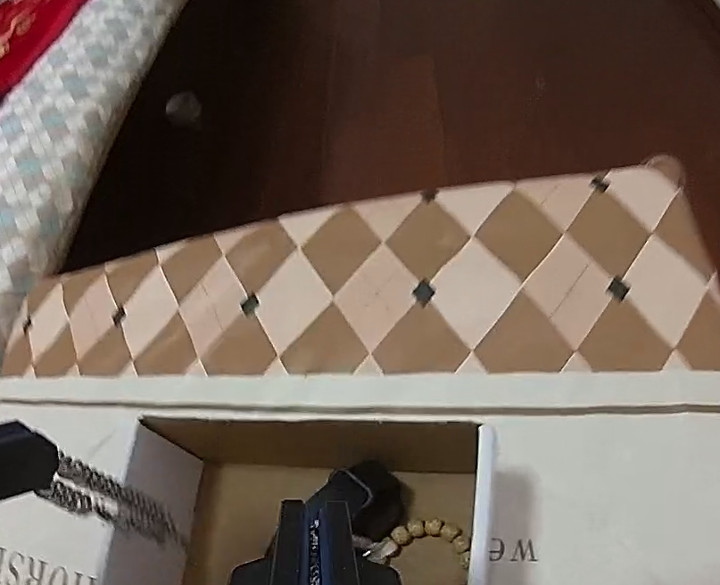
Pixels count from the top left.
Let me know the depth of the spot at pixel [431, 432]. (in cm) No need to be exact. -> About 23 cm from the camera.
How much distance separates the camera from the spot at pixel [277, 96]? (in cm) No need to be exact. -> Looks like 129 cm.
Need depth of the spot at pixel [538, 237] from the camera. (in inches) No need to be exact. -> 13 in or so.
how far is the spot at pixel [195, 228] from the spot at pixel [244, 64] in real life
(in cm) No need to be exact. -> Around 60 cm.
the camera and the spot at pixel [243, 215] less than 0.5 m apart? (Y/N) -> N
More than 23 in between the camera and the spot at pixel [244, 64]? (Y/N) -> Y
